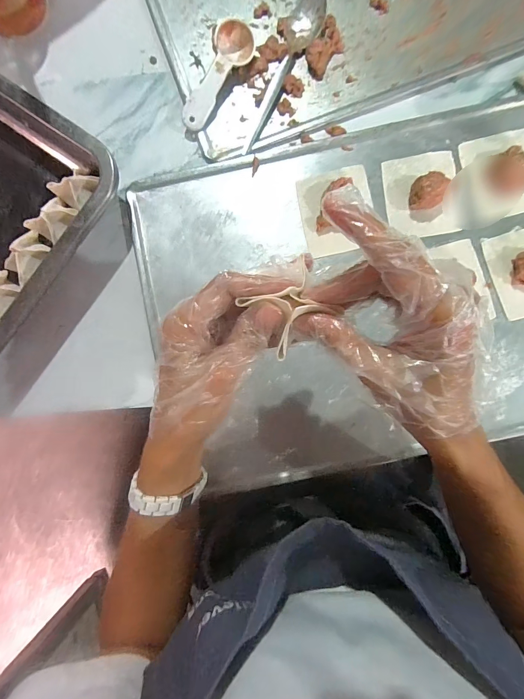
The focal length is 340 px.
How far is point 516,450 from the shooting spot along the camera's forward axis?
117.6cm

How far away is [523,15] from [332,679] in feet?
1.977

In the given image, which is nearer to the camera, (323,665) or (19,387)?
(323,665)

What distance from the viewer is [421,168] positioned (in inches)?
13.72

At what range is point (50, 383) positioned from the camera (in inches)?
14.09

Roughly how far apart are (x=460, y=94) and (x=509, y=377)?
29.6 cm

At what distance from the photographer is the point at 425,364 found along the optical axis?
0.172 m

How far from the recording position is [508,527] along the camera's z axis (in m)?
0.224

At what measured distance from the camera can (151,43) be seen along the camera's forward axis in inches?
14.58

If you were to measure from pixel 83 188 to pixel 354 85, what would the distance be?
297 millimetres

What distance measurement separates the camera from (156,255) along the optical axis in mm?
355

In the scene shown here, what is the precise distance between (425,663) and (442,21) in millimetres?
558

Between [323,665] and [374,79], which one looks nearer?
[323,665]

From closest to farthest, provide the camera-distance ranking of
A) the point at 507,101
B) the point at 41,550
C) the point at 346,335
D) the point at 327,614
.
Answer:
the point at 346,335, the point at 327,614, the point at 507,101, the point at 41,550

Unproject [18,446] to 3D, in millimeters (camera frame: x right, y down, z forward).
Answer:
(-718, 285, 1011)

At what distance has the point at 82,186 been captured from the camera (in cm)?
33.4

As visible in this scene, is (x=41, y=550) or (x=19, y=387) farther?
(x=41, y=550)

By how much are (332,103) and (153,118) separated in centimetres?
19.2

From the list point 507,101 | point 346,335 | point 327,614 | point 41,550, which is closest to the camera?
point 346,335

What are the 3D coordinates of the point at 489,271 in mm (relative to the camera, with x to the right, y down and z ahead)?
(229, -78, 343)

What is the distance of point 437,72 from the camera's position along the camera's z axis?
1.174ft

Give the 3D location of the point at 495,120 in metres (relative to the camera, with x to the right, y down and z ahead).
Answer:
(0.237, -0.232, 0.348)

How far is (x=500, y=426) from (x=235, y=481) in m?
0.263
